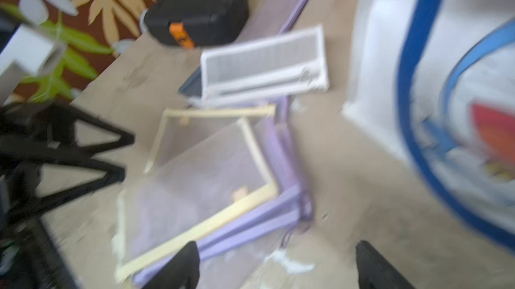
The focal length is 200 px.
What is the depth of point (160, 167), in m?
0.340
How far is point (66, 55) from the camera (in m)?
0.514
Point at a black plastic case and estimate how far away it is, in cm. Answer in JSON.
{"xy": [211, 9], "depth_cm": 41.9}
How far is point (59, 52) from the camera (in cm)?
17.6
